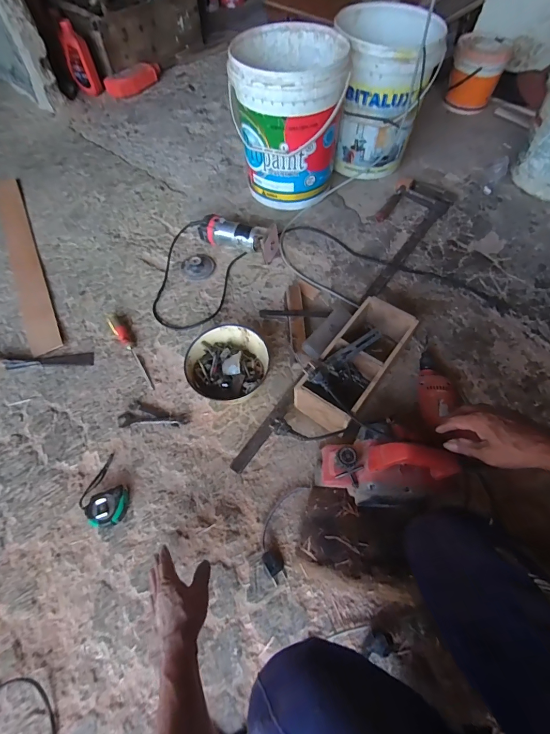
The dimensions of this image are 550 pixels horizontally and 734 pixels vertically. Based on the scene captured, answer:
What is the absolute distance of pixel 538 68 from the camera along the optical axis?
55.72 inches

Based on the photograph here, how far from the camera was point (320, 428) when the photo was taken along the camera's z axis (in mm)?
800

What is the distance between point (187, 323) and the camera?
94.6 centimetres

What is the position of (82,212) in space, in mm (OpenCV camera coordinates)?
(-593, -478, 1138)

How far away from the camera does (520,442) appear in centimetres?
46.2

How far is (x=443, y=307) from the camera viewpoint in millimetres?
957

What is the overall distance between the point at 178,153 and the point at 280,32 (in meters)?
0.509

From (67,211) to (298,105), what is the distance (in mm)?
759

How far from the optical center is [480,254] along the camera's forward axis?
104.6cm

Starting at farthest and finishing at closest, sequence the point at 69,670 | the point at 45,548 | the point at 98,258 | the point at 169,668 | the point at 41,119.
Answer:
the point at 41,119
the point at 98,258
the point at 45,548
the point at 69,670
the point at 169,668

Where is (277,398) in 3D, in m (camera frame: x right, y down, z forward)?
(0.007, 0.071, 0.839)

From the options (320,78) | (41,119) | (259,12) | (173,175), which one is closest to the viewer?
(320,78)

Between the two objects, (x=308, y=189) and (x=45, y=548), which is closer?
(x=45, y=548)

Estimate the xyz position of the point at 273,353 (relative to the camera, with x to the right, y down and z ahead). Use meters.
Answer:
(-0.004, -0.033, 0.900)

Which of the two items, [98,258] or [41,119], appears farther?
[41,119]

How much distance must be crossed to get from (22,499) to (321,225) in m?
1.009

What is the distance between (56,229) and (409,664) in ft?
4.425

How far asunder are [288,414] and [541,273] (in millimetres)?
813

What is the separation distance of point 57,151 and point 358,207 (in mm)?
1092

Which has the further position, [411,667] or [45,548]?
[45,548]

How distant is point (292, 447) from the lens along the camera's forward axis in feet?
2.568

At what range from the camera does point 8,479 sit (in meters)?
0.748

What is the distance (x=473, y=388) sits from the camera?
83.9 centimetres
